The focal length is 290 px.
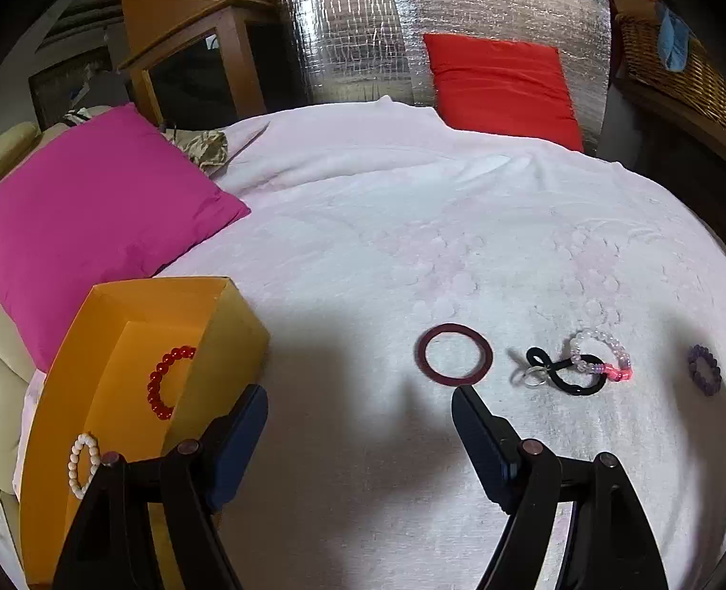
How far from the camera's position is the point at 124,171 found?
27.1 centimetres

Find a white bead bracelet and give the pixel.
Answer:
(83, 464)

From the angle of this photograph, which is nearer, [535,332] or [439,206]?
[535,332]

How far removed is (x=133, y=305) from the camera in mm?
210

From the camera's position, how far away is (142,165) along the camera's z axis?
29.1 centimetres

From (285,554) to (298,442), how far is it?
0.07 metres

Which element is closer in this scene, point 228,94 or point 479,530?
point 479,530

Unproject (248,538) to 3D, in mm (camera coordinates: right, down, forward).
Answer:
(-65, 136, 112)

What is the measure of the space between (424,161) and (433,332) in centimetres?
31.8

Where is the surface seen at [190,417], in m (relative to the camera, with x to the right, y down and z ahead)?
(-0.085, 0.059, 0.116)

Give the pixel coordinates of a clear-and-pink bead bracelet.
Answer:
(599, 356)

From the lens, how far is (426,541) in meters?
0.11

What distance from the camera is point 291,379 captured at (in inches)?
7.24

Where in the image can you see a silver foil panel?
(358, 37)

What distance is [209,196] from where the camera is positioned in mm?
350

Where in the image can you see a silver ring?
[528,379]

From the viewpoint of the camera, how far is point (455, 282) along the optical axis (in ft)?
0.75

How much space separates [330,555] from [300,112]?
63.5 centimetres

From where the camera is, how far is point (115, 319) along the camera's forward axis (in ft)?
0.74

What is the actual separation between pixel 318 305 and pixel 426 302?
0.08 metres

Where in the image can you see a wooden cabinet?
(181, 57)

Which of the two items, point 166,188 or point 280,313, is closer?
point 280,313

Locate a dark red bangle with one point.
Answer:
(453, 358)
